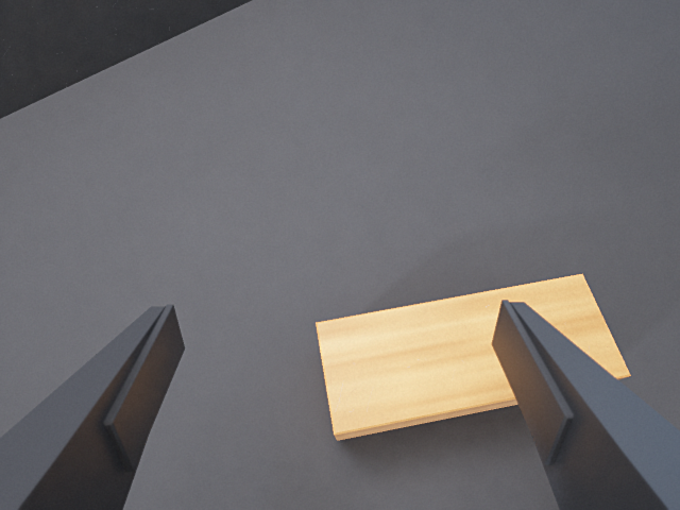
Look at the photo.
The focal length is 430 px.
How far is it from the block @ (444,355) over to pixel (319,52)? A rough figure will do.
I get 21 centimeters.
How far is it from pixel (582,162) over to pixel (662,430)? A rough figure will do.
I get 19 centimeters.
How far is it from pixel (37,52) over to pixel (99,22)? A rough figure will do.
I get 7 centimeters.
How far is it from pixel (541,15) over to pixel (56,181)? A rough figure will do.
I get 31 centimeters.
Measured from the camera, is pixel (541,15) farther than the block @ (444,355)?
yes
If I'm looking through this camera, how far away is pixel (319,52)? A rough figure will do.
27 centimeters from the camera.
